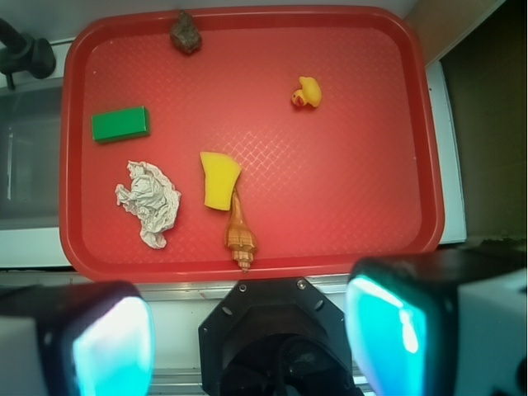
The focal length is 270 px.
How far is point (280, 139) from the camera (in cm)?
31.5
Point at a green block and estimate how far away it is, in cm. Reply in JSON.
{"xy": [120, 124], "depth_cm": 30.3}
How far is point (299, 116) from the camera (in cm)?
31.7
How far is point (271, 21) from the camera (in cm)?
32.1
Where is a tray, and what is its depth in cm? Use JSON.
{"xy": [355, 207], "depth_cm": 30.9}
